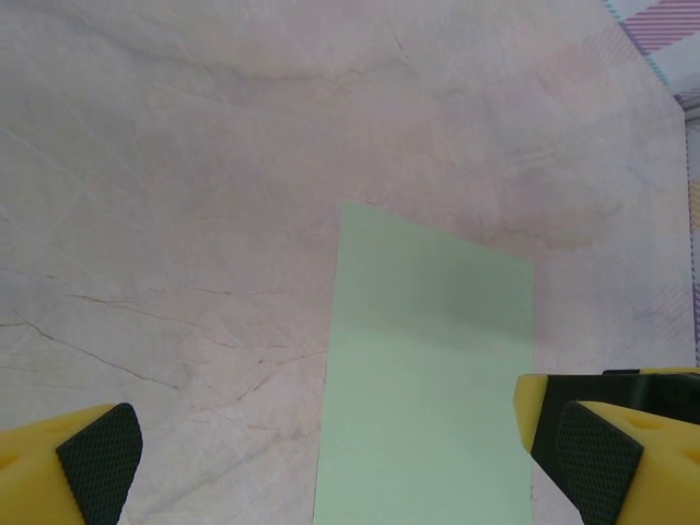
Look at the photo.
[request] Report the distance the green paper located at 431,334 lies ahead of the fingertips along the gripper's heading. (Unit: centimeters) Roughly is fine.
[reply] 16cm
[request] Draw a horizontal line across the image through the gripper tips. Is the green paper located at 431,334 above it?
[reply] yes
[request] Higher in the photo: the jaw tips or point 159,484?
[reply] the jaw tips
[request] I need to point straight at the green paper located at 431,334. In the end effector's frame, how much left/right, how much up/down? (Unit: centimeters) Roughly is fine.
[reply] right: 6cm, down: 9cm
